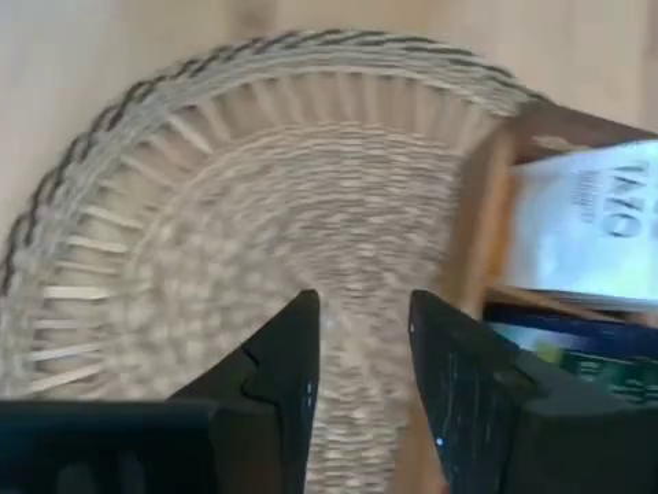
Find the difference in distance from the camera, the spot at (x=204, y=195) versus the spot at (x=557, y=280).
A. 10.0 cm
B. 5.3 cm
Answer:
B. 5.3 cm
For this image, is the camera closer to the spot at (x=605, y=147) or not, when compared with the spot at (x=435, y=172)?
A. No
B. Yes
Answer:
B. Yes
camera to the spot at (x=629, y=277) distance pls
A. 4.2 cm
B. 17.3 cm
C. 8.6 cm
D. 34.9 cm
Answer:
B. 17.3 cm
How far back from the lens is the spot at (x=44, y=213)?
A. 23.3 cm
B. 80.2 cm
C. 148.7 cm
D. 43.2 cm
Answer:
A. 23.3 cm
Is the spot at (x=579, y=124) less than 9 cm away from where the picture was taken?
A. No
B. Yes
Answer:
A. No
